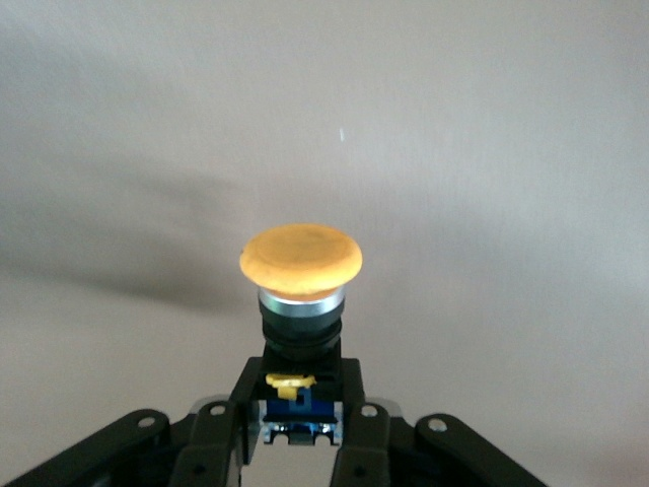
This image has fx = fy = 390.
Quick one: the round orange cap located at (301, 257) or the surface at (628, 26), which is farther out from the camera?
The surface at (628, 26)
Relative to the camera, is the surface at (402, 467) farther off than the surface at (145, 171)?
No
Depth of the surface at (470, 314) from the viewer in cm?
28.4 cm
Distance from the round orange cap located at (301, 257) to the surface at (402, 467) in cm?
6.5 cm
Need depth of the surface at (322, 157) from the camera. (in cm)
23.2 cm
